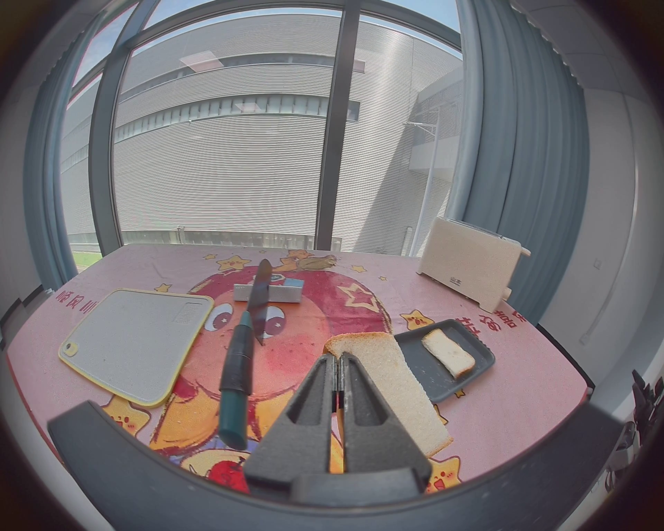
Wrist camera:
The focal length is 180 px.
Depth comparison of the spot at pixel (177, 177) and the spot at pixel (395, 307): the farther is the spot at pixel (177, 177).
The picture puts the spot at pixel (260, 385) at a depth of 0.167 metres.
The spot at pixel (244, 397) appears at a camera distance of 0.112 metres.
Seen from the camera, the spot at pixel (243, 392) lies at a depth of 0.113 metres.
